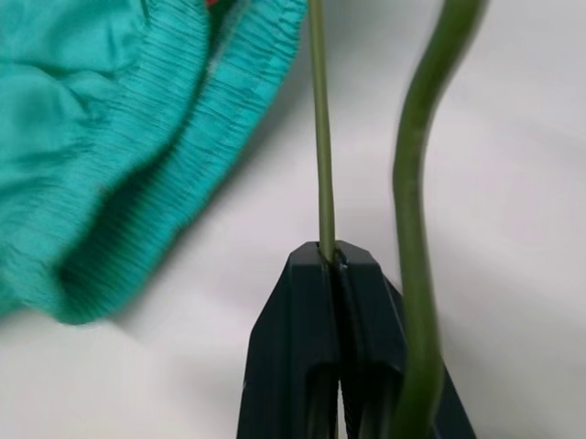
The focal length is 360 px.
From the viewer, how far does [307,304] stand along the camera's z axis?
2.56 inches

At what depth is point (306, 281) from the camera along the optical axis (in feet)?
0.229

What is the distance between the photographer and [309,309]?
0.064 meters

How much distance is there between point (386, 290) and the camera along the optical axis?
0.221 feet

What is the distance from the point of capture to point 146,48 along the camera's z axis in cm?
10.7

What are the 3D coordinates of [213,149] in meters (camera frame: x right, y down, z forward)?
(-0.024, -0.022, 0.115)

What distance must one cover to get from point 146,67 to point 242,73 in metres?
0.029

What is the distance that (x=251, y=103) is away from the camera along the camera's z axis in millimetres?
112

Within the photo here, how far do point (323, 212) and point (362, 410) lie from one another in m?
0.042

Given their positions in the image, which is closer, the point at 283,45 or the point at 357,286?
the point at 357,286

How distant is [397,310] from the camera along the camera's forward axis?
0.065 m

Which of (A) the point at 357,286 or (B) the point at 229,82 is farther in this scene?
(B) the point at 229,82

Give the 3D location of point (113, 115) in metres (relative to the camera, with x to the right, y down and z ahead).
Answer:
(-0.053, -0.031, 0.107)

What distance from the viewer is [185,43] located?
107mm

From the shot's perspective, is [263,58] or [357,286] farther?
[263,58]

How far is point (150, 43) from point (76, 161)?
0.137 ft

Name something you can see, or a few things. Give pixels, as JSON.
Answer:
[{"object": "hanger", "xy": [320, 138]}]

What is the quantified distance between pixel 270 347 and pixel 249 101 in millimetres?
78
